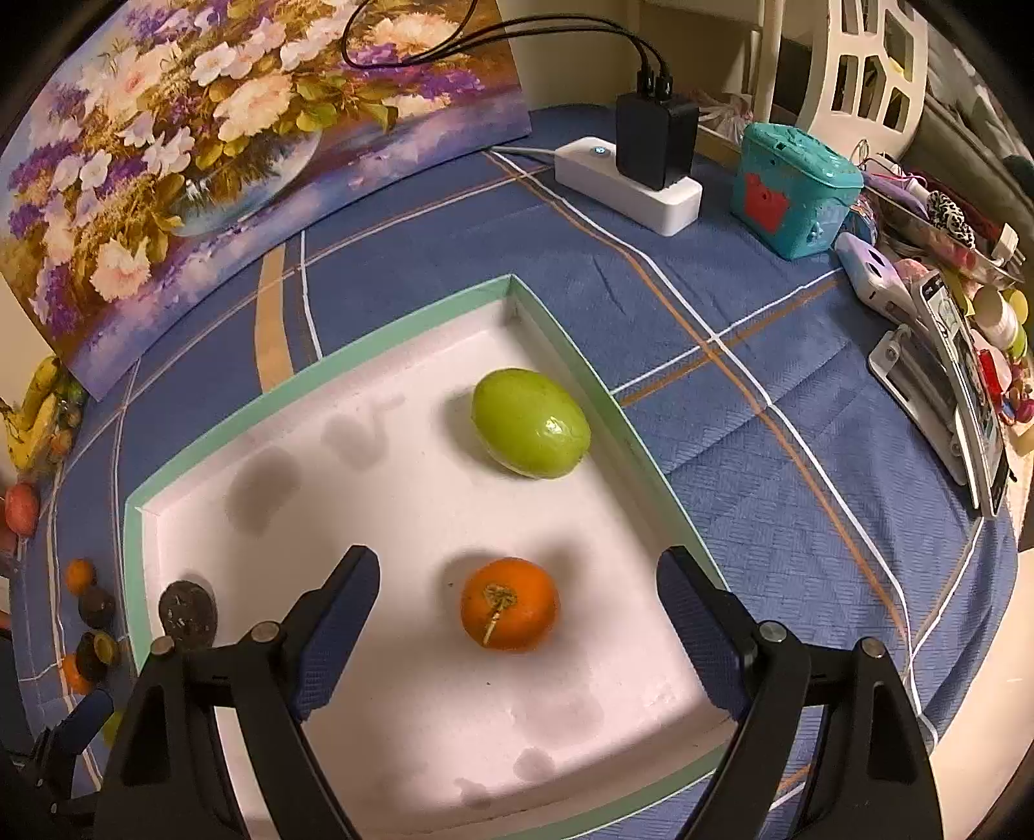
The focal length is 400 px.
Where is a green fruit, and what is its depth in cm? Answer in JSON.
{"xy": [529, 421], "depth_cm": 14.6}
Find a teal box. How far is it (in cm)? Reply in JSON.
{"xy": [795, 190], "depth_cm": 16.9}
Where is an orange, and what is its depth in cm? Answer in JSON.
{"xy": [508, 602], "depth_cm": 12.3}
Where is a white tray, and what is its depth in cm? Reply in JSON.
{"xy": [561, 739], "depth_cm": 12.5}
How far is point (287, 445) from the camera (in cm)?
19.7
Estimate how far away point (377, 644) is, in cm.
14.9
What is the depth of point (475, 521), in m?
0.167
